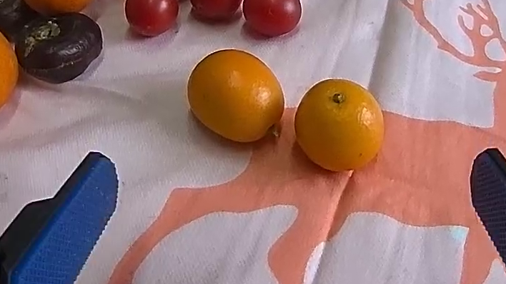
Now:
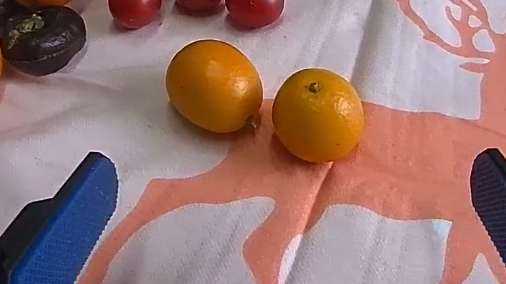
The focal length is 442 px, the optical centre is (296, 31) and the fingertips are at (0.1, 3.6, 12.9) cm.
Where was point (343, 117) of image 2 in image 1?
[366, 127]
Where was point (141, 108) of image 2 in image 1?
[161, 118]
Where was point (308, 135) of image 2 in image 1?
[331, 145]
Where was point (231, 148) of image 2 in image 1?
[252, 158]
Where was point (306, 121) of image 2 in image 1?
[330, 132]
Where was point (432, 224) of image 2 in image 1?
[449, 231]
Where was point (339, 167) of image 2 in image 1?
[359, 176]
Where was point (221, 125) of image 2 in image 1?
[243, 134]
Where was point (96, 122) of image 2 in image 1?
[115, 131]
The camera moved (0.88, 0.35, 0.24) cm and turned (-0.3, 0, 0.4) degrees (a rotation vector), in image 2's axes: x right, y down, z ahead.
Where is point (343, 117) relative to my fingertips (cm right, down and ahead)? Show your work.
In image 1: (366, 127)
Lens distortion: small
With the camera's turn undone = (366, 127) rotated by (0.3, 0, -0.4) degrees = (367, 124)
Shift in x = 367 - 343 = 24 px
Pixels from centre = 367 - 296 = 71 px
Depth = (focal length * move right - pixels from centre * move ahead) / shift = (442 * 0.88 - 71 * 0.24) / 24 = (388.96 - 17.04) / 24 = 371.92 / 24 = 15.5 cm
Right of the camera = (x - centre x) * depth / focal length = (343 - 296) * 15.5 / 442 = 1.6 cm
Down from the camera = (y - centre y) * depth / focal length = (117 - 31) * 15.5 / 442 = 3.0 cm
Offset = (right, down, depth) - fingertips = (1.6, 3.0, 15.5) - (0.1, 3.6, 12.9) = (1.5, -0.6, 2.6) cm
Between the fingers? no
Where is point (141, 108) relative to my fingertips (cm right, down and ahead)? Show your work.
In image 1: (161, 118)
Lens distortion: too large to triangulate
Depth by eye: about 18.3 cm
Right of the camera: about -6.8 cm
Down from the camera: about 3.4 cm
Offset = (right, down, depth) - fingertips = (-6.8, 3.4, 18.3) - (0.1, 3.6, 12.9) = (-6.9, -0.2, 5.4) cm
Between the fingers? no
